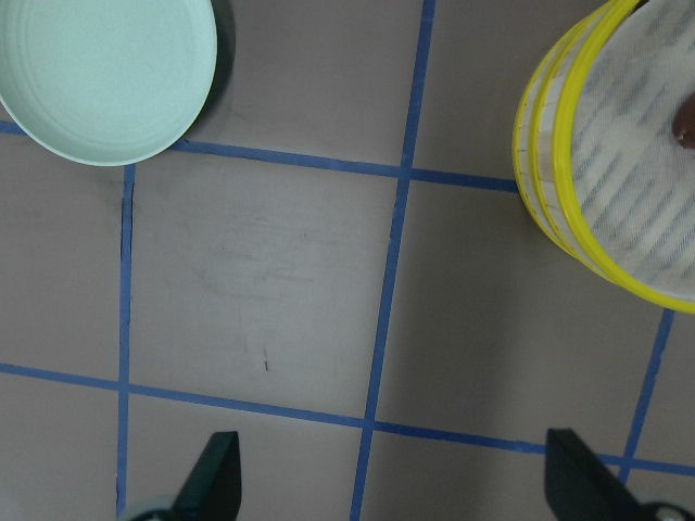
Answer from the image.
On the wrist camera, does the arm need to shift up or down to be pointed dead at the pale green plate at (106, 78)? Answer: up
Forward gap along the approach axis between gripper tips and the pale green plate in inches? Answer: 11.3 inches
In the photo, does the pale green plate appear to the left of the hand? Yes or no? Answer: yes
